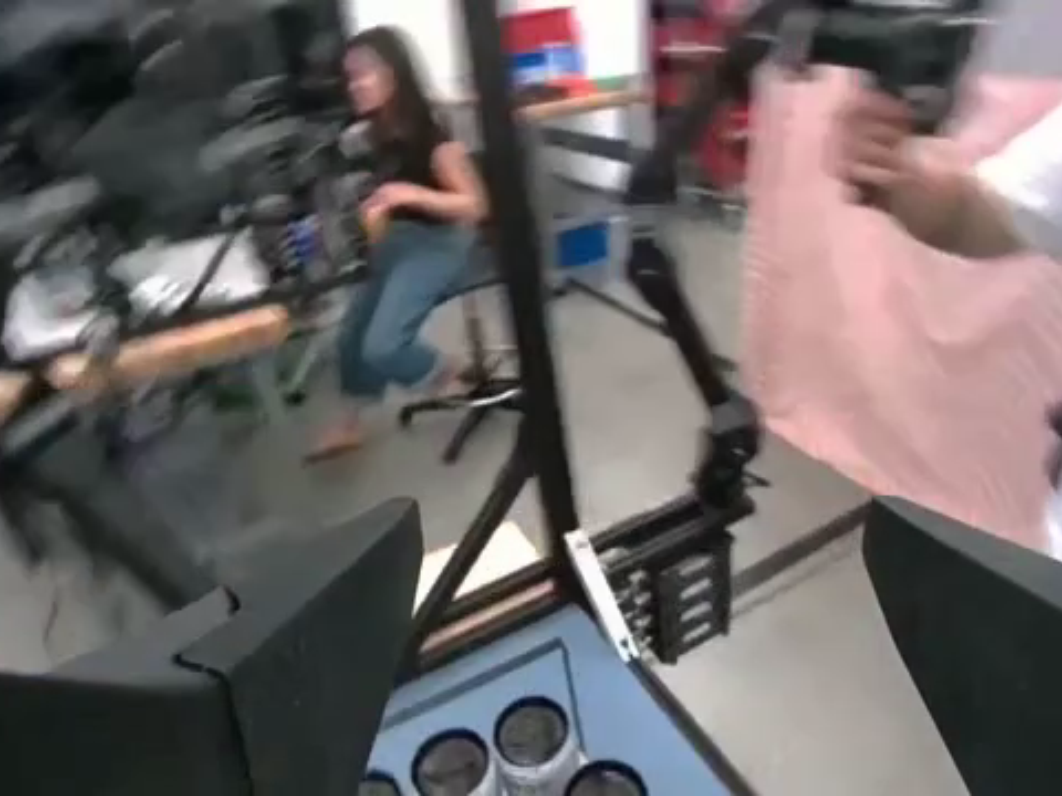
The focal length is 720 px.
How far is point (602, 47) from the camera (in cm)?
366.6
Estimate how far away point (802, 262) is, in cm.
221.7
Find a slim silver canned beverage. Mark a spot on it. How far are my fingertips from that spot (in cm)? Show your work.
Where the fingertips would meet: at (644, 528), depth ≈ 11.0 cm
Slim silver canned beverage: at (534, 739), depth ≈ 52.2 cm
Forward = object depth - fingertip depth = 52.2 - 11.0 = 41.2 cm
Right of the fingertips ≈ -4.2 cm
Down from the fingertips ≈ 22.7 cm
Total distance = sqrt(forward^2 + right^2 + down^2) = sqrt(41.2^2 + (-4.2)^2 + 22.7^2) = 47.2 cm
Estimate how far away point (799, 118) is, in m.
2.053
